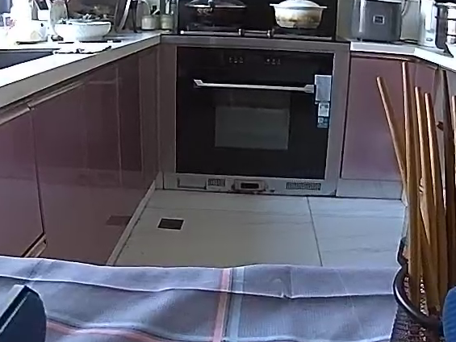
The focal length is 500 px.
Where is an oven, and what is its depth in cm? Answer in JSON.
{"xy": [255, 110], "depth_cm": 242.9}
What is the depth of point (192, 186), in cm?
255.6
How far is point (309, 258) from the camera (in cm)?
191.9
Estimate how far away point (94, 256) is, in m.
1.51
